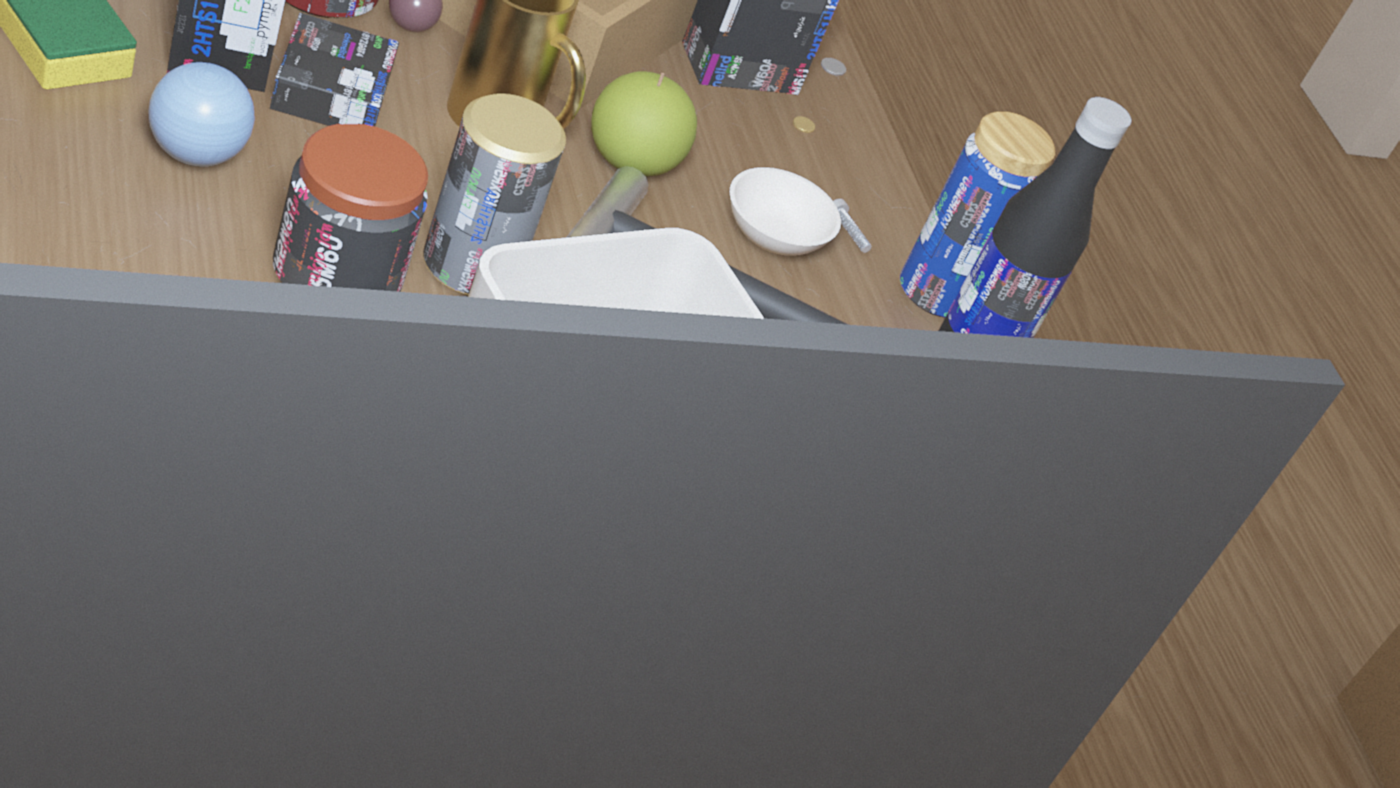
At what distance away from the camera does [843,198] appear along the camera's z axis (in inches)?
60.76

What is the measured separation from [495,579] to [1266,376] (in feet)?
1.427

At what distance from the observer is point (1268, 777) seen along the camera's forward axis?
2569 millimetres

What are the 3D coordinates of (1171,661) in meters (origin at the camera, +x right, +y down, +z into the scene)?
(0.616, 0.349, 2.664)

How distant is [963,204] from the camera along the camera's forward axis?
55.48 inches

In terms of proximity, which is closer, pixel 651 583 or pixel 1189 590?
pixel 651 583

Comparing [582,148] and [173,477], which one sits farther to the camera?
[582,148]

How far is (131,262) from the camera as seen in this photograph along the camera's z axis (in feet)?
4.118

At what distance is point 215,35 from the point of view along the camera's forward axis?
1.377 meters

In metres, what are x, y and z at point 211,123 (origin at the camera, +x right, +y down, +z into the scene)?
(-0.310, -0.172, 1.294)

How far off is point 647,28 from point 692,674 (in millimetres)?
563

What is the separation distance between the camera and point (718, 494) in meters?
1.079

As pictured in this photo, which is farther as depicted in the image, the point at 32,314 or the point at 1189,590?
the point at 1189,590

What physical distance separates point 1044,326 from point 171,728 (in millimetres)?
2166

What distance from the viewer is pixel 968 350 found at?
1.052 m

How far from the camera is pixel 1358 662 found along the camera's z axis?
278.0 centimetres

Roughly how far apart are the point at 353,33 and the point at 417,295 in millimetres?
551
